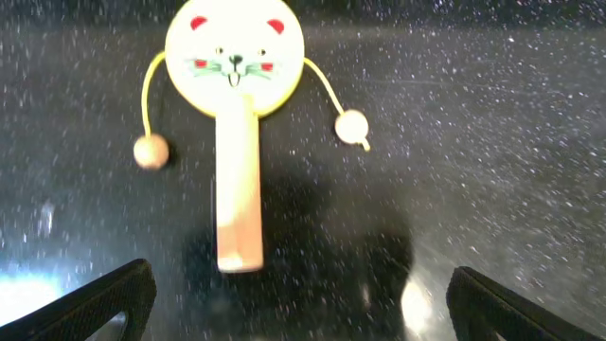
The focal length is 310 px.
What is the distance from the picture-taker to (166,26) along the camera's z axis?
0.404 ft

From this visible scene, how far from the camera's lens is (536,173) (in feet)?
0.42

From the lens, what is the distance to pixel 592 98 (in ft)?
0.43

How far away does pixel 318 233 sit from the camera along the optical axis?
0.12 metres

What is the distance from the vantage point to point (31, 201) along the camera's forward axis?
11.5 cm

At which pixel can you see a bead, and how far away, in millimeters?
(151, 151), 109 millimeters

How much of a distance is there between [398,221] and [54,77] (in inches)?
5.69

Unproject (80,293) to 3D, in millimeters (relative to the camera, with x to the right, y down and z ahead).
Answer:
(-53, 29, 74)

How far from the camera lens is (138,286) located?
3.44 inches

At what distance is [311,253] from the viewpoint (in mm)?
119

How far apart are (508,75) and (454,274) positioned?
9.0 centimetres

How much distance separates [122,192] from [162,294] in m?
0.04

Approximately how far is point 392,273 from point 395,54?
0.289ft

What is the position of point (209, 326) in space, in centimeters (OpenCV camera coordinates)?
(-3.4, 5.7, 11.5)

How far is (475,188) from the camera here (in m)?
0.12

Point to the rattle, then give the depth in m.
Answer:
(237, 133), 0.099 m
